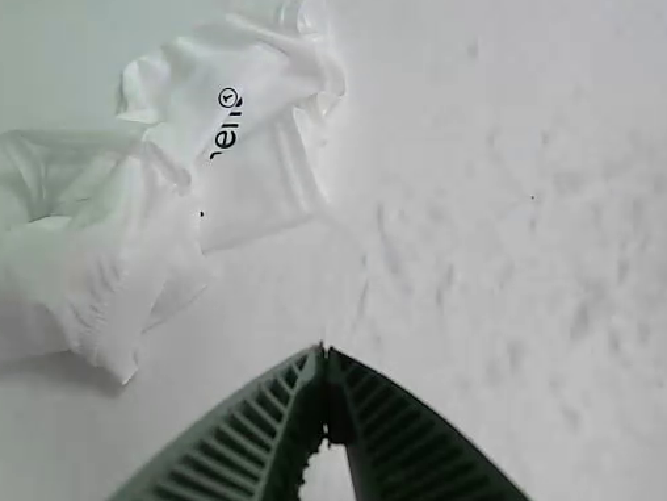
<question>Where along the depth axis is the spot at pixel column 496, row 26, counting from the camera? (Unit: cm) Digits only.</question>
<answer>34.6</answer>
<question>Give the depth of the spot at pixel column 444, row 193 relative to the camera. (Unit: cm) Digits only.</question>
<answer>32.3</answer>
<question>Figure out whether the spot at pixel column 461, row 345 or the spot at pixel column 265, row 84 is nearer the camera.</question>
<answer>spot at pixel column 461, row 345</answer>
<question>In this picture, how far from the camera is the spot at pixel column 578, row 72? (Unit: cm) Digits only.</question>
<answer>32.7</answer>
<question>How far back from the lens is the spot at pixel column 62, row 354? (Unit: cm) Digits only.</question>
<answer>34.2</answer>
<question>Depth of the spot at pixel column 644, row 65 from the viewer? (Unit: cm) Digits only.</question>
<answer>32.0</answer>
